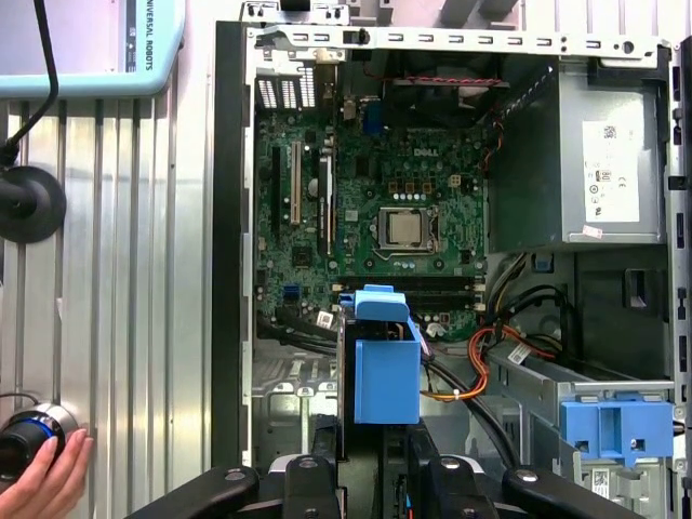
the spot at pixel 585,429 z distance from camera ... 12.0 inches
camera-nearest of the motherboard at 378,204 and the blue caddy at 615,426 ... the blue caddy
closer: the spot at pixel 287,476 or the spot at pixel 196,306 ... the spot at pixel 287,476
